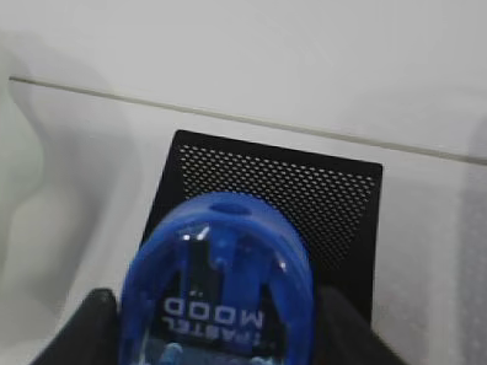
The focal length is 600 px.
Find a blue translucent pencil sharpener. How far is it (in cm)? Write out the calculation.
Pixel: (217, 299)
Edge pixels: (122, 299), (312, 306)
Apparent size = sqrt((312 - 122)^2 + (306 - 299)^2) = 190 px
Physical size ≈ 3.4 cm
Distance = focal length * physical size / apparent size = 600 * 3.4 / 190 = 10.7 cm
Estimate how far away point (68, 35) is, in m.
0.388
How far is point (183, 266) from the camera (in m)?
0.108
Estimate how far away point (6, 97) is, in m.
0.285
